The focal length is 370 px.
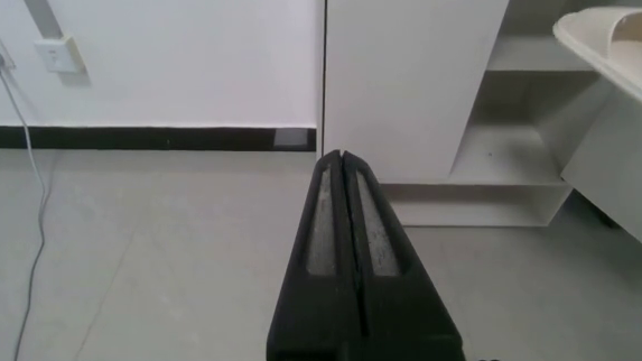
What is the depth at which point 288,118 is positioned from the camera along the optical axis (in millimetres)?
928

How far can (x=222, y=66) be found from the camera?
82.8cm

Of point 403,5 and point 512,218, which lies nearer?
point 403,5

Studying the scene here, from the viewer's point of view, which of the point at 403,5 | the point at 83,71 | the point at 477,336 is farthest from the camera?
the point at 83,71

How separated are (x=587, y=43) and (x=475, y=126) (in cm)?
41.6

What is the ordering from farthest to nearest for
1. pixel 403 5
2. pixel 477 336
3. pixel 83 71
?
1. pixel 83 71
2. pixel 477 336
3. pixel 403 5

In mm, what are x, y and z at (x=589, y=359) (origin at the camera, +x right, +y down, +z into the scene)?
(472, 315, 645)

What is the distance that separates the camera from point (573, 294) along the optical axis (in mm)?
727

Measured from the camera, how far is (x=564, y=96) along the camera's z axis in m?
0.72

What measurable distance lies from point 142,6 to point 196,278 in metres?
0.57

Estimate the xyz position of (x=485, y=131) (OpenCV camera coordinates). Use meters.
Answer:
(0.363, -0.108, 0.812)

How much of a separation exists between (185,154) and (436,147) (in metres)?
0.64

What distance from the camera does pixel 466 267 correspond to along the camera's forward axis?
0.77 meters

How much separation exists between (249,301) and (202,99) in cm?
49.2

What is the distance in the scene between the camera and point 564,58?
24.96 inches

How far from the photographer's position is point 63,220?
2.628 ft

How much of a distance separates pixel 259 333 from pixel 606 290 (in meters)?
0.69

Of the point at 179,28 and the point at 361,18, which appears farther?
the point at 179,28

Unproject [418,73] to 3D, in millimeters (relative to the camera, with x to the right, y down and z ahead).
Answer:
(150, -167, 567)

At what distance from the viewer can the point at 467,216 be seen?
0.84 meters

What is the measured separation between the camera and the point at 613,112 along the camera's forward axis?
1.999ft

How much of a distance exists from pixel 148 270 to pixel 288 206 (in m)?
0.33

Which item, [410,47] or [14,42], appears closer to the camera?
[410,47]
